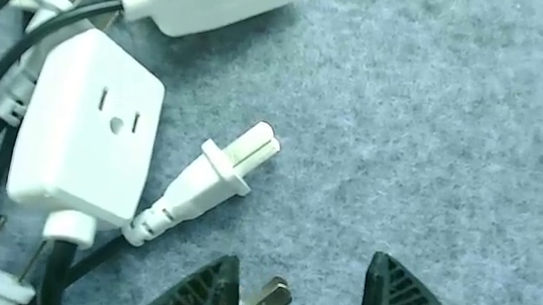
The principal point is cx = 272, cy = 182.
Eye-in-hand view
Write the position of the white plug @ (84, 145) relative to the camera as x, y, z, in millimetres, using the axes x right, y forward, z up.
(-46, 109, 9)

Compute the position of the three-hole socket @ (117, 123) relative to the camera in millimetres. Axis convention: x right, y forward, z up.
(-42, 120, 16)

